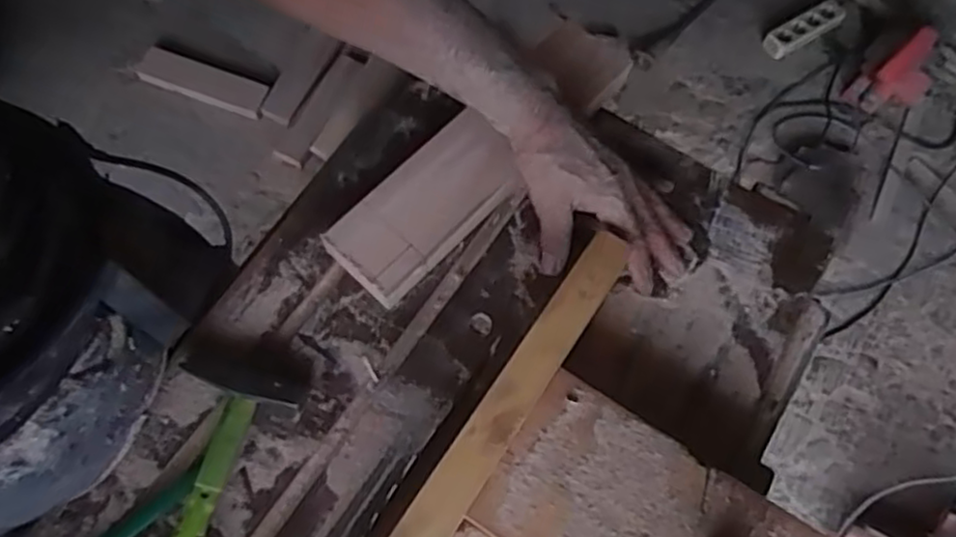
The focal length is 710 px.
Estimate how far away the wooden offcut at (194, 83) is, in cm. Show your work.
Edges: (141, 60), (262, 102)
Real span ≈ 27.7 cm
Span in pixels = √((262 − 141)² + (102 − 60)²) = 128 px
Distance from the camera = focal length × real span / span in pixels = 710 × 27.7 / 128 = 153.6 cm
